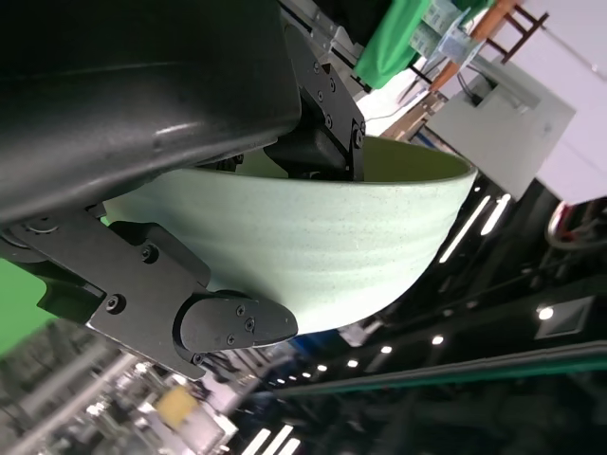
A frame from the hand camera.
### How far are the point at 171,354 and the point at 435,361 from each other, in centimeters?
423.2 centimeters.

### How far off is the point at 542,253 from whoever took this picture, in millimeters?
3575 millimeters.

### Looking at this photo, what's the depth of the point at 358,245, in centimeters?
11.6 centimeters.

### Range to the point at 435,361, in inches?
152.1 inches.

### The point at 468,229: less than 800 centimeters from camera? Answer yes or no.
Yes.

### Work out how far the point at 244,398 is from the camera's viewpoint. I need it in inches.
204.5 inches.

